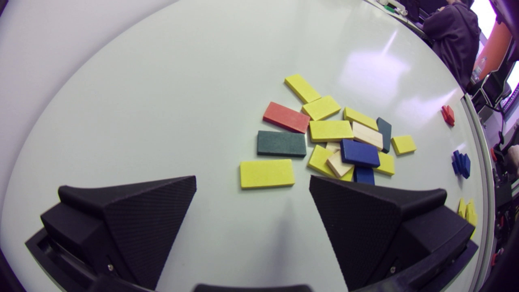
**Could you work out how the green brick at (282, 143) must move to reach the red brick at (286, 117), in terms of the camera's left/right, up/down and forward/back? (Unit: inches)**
0.3 inches right, 0.9 inches up, 0.6 inches forward

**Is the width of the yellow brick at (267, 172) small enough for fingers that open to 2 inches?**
yes

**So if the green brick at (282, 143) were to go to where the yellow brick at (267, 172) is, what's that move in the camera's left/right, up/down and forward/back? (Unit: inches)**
0.5 inches left, 0.9 inches down, 0.6 inches back

